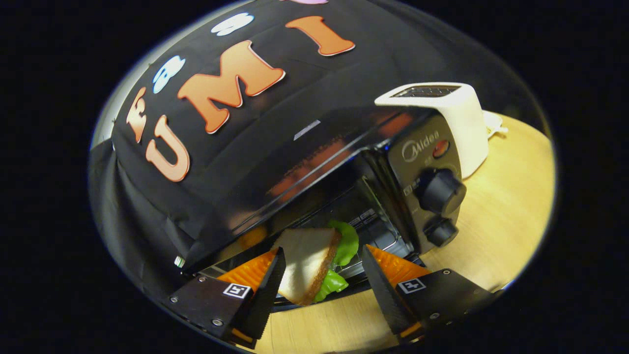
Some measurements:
The photo places point column 307, row 91 at a depth of 43.5cm.
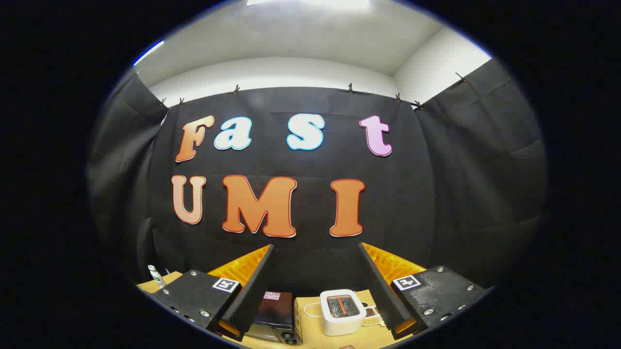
The photo places point column 262, row 185 at a depth of 66.7cm.
